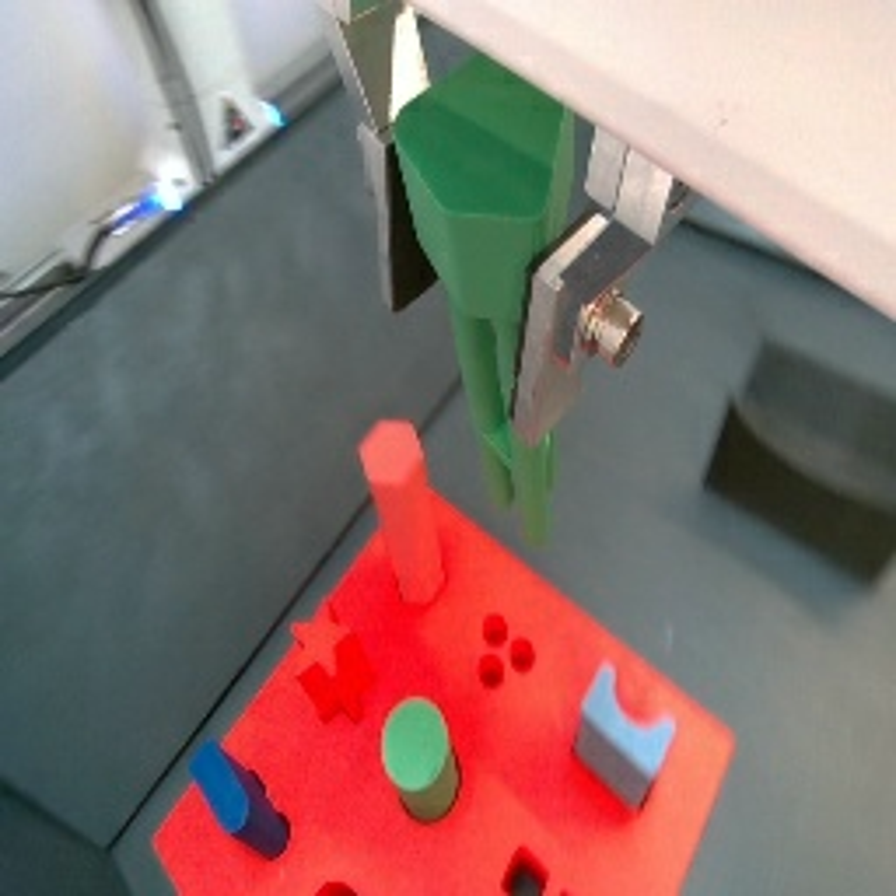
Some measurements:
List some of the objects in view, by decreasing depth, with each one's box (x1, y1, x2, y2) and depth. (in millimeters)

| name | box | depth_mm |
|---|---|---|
| black curved block | [707, 346, 896, 578] | 420 |
| red peg board | [154, 497, 735, 896] | 330 |
| green cylinder | [382, 696, 458, 822] | 261 |
| light blue block | [574, 662, 676, 808] | 250 |

